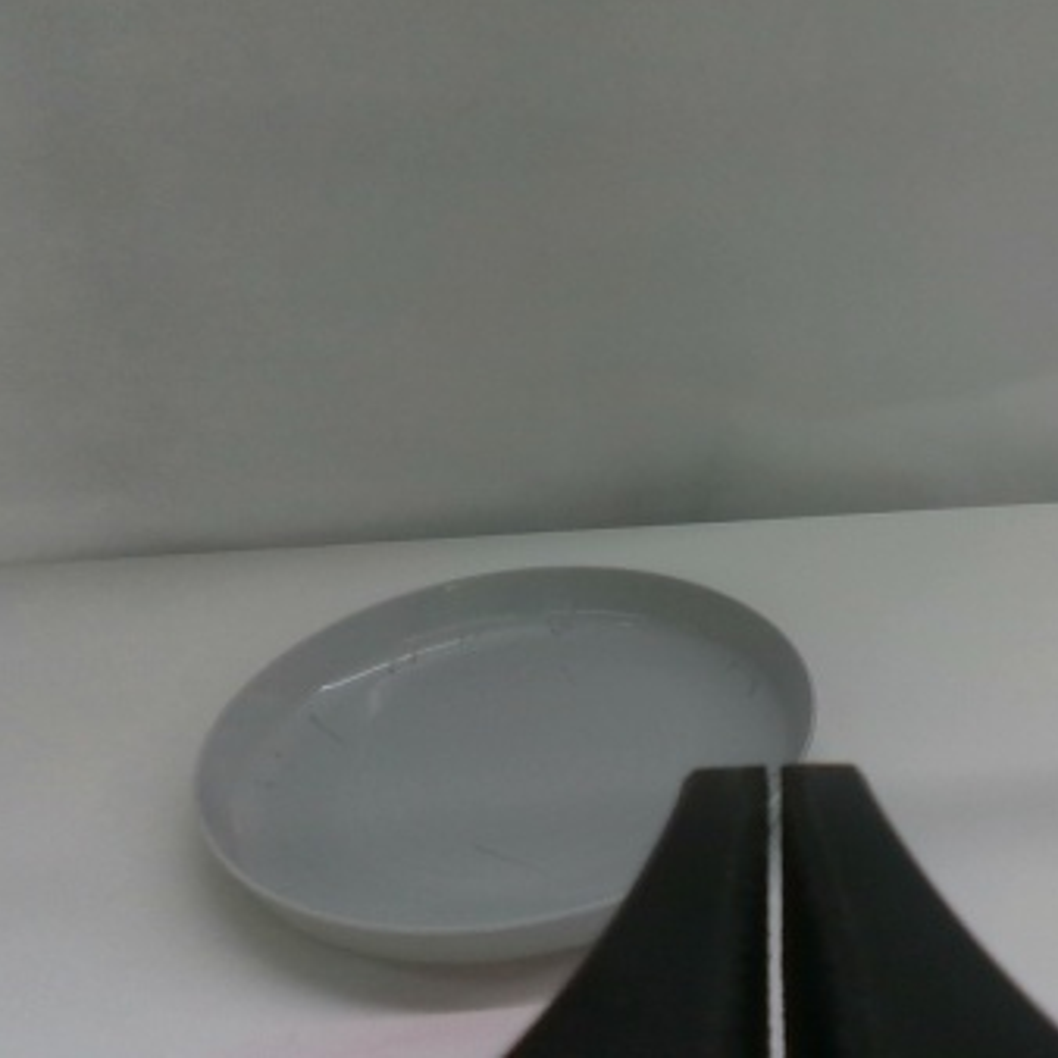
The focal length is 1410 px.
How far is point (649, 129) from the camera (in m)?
0.544
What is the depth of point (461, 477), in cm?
60.1
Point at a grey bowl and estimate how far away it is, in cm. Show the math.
Location: (446, 762)
Opposite edges: (200, 816), (811, 714)
Size in pixels = √((811 − 200)² + (816 − 714)²) = 619 px
Real size ≈ 18.2 cm
Depth = focal length × real size / size in pixels = 1410 × 18.2 / 619 = 41.5 cm
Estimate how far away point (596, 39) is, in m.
0.527
